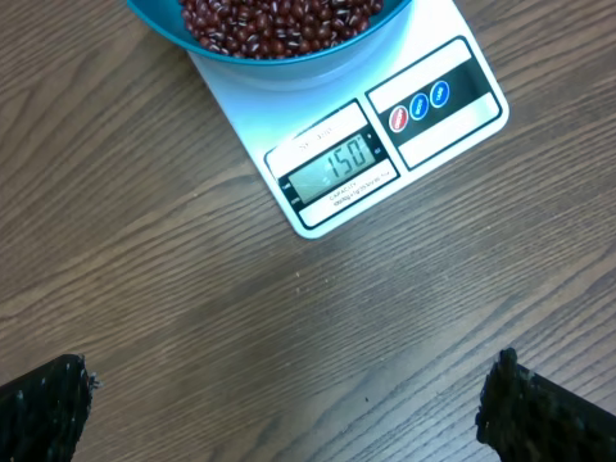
What's the approach-axis offset to the display near (338, 166) from the fingertips, in centimetres? Return JSON.
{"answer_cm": 18.1}

How far should the hand move laterally to line up with the white scale near (349, 128), in centimetres? Return JSON. Use signs: + is right.
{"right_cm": 3.5}

In the wrist camera's image, what's the vertical gap between the white scale near (349, 128) and the gripper's pointing direction, in centimetres? Return JSON. Positive means up.
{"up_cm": 1.7}

Depth to the white scale near (349, 128), please. (in centimetres) Return JSON.
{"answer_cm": 25.6}

